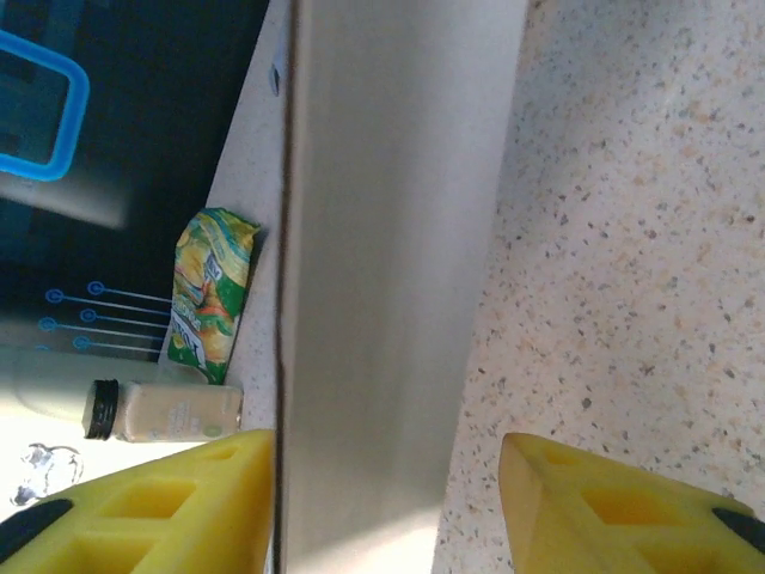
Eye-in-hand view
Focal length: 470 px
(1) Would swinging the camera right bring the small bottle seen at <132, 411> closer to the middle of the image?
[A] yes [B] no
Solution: [B]
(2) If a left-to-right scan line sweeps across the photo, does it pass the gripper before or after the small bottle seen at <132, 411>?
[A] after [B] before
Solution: [A]
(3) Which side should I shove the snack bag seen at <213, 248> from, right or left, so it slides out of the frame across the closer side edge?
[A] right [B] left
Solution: [A]
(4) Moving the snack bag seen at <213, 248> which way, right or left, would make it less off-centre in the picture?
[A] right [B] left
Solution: [A]
